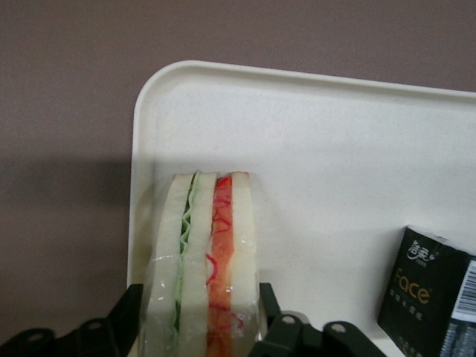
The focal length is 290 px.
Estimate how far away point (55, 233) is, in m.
0.184
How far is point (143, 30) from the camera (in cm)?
17.8
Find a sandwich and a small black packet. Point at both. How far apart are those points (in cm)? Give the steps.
Sandwich: at (201, 260), depth ≈ 12.9 cm
Small black packet: at (432, 298), depth ≈ 16.3 cm
Gap in the image plane ≈ 13.0 cm
Depth gap = 16.3 - 12.9 = 3.4 cm
Distance = √(gap in the image plane² + depth gap²) = √(13.0² + 3.4²) = 13.4 cm
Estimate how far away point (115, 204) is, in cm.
18.6
